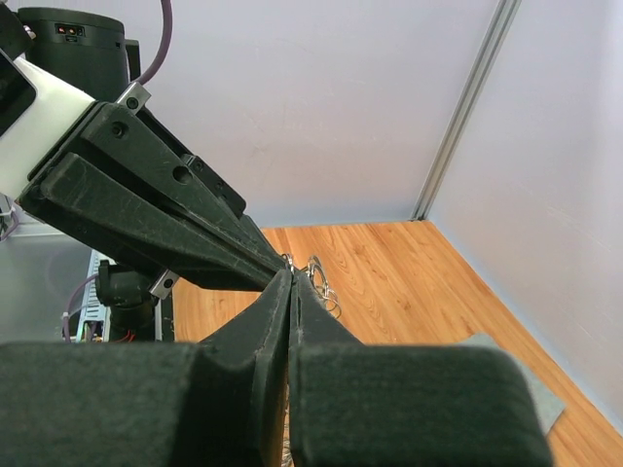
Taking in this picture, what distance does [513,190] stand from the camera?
2.727ft

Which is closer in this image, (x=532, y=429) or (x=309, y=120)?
(x=532, y=429)

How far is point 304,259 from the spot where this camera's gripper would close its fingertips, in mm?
712

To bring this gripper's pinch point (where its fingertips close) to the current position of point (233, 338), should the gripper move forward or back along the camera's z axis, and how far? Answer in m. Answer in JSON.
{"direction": "back", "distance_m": 0.067}

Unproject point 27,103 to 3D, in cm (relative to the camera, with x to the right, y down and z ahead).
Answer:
(-12.0, -5.4, 16.0)

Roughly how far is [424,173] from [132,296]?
2.649 ft

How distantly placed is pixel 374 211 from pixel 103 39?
0.903m

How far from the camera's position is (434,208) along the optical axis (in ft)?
3.556

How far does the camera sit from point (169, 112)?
0.752 meters

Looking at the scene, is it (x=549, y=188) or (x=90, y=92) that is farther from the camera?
(x=549, y=188)

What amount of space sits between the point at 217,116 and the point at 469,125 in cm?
61.5

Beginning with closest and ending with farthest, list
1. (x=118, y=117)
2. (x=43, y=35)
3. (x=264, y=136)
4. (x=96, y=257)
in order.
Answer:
(x=118, y=117) → (x=43, y=35) → (x=96, y=257) → (x=264, y=136)

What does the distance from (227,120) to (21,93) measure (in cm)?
66.7

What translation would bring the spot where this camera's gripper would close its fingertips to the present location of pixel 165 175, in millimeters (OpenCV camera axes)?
(-60, -45, 26)

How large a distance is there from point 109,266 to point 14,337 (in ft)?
0.710

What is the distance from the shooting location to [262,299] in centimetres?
11.2

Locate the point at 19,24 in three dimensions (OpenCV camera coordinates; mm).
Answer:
(-113, -81, 147)

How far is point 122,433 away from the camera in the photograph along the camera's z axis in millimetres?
29

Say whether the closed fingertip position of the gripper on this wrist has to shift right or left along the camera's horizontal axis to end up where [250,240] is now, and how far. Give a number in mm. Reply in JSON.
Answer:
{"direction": "left", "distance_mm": 21}

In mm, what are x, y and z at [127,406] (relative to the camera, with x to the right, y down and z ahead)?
(-15, 14, 30)

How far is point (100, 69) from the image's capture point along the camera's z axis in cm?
23.4

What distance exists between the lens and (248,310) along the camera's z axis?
10.1 centimetres

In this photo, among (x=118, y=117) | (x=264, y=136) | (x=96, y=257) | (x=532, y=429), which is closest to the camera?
(x=532, y=429)

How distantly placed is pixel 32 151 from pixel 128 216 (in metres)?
0.050

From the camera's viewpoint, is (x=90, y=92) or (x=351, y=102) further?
(x=351, y=102)

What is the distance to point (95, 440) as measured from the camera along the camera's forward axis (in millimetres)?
29

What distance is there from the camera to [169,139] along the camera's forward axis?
20.8 centimetres
